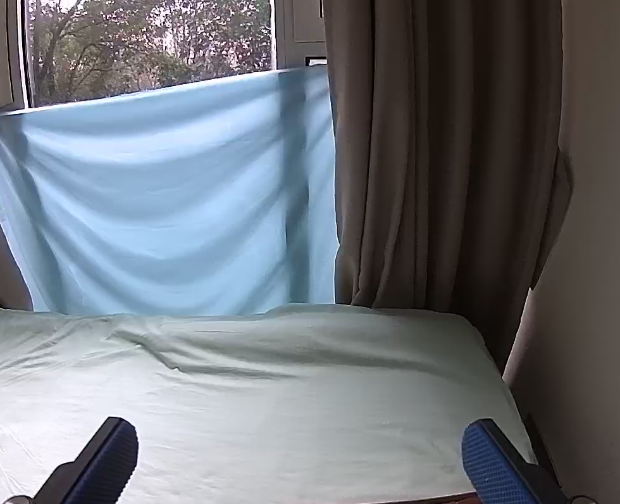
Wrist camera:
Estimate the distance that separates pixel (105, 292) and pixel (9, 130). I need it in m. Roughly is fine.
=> 0.69 m
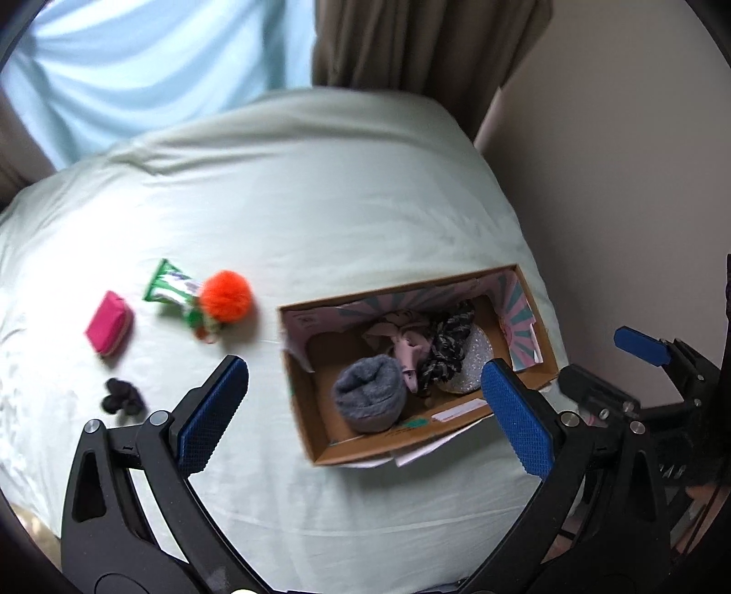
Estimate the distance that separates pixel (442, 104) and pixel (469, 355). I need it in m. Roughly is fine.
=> 0.76 m
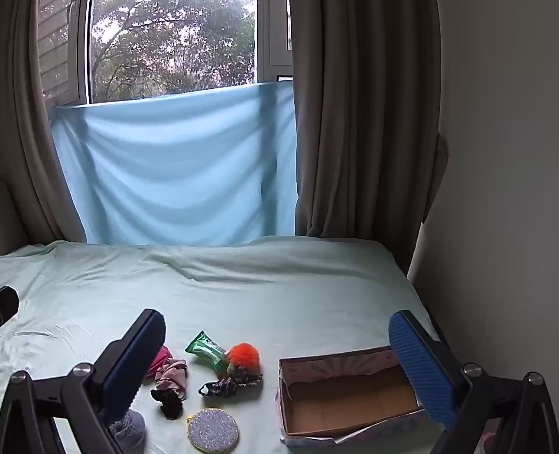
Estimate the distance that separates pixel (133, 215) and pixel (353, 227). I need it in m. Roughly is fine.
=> 1.04 m
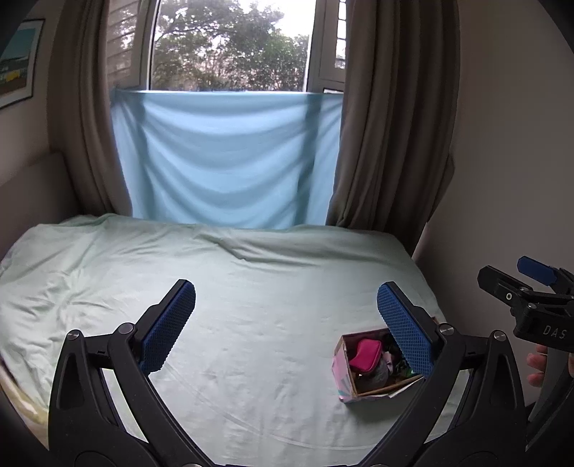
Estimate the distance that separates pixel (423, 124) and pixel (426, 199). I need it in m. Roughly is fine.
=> 0.37 m
